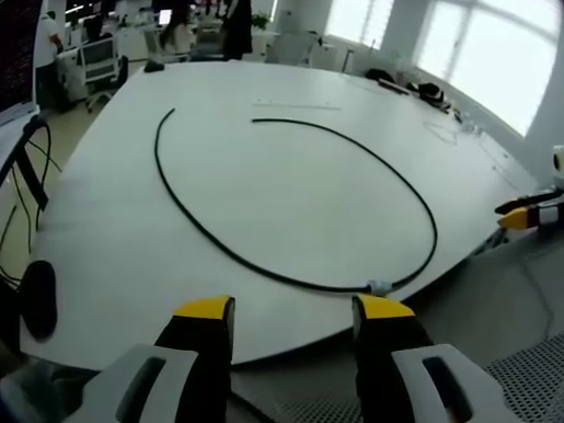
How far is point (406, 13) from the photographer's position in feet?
6.102

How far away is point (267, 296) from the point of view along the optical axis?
0.790 feet

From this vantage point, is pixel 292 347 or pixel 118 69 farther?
pixel 118 69

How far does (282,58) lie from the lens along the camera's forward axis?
1345mm

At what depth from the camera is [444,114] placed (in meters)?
1.127

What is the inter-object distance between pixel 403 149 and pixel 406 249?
0.369 meters

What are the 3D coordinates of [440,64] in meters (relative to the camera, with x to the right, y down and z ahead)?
(1.810, -1.651, 1.775)

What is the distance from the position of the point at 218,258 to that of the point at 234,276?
0.031 meters

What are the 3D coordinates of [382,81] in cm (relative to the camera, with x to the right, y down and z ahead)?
(64.6, -82.8, 121.8)

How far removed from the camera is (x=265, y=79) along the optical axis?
0.792 metres

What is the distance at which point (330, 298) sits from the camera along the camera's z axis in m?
0.249

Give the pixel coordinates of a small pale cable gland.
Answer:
(378,285)

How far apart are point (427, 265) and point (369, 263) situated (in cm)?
10.6

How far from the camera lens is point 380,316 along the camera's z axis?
3.36 inches

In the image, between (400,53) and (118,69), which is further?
(400,53)

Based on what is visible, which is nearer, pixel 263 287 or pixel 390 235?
pixel 263 287

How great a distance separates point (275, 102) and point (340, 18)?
411.2 cm

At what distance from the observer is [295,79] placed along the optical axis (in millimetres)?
866
